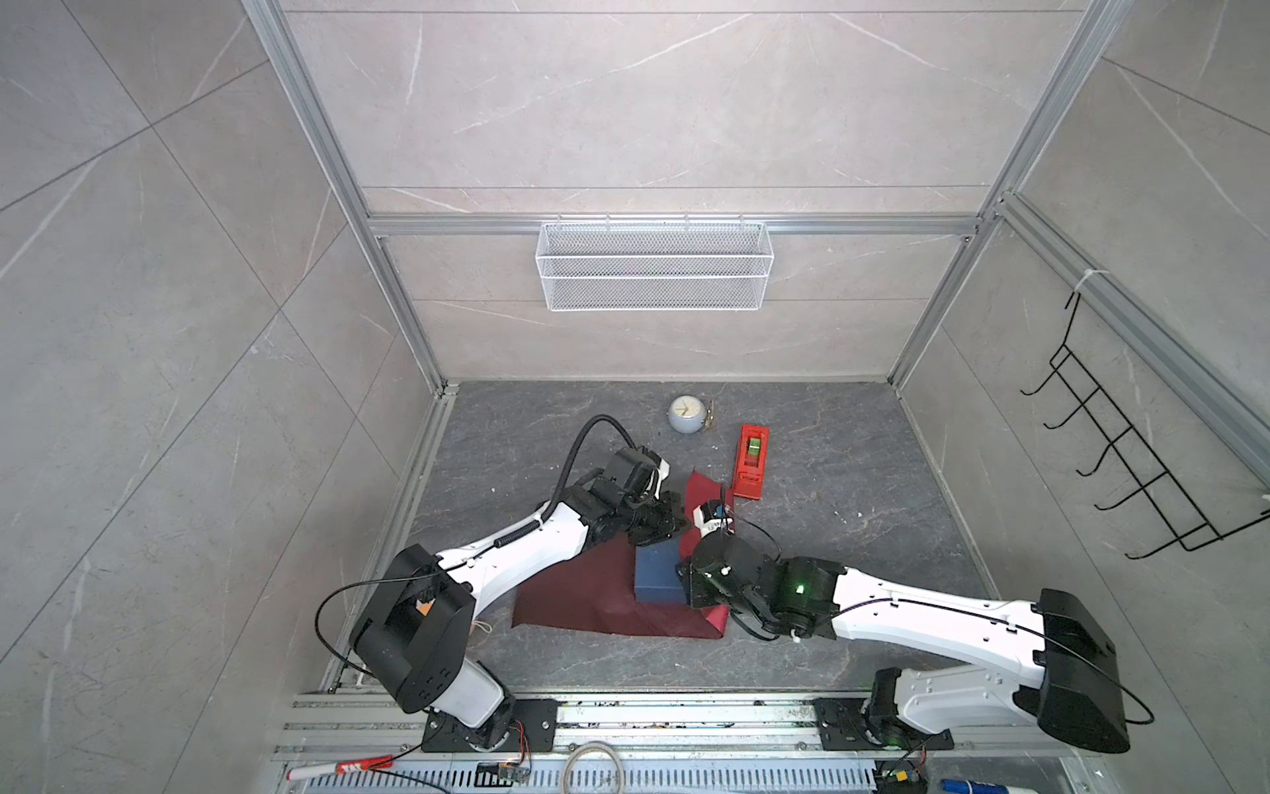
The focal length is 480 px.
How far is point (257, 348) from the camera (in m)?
0.69
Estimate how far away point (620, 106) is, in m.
0.79
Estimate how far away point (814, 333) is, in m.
1.16
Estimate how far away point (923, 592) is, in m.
0.49
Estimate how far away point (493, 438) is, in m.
1.11
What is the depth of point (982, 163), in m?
0.86
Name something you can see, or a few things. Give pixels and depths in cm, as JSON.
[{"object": "white wire mesh basket", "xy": [573, 274], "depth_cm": 95.2}, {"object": "small round white clock", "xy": [684, 415], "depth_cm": 111.0}, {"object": "coiled grey cable", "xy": [565, 780], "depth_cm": 70.8}, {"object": "black wire hook rack", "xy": [1188, 529], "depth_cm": 59.8}]
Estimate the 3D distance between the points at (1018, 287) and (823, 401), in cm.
44.0
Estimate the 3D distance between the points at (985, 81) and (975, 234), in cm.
26.7
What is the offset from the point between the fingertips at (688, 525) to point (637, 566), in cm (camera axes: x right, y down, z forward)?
-8.8, 7.4, 1.2
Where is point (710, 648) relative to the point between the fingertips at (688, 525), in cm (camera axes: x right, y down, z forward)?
3.7, 20.9, -0.6
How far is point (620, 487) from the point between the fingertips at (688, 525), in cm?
22.1
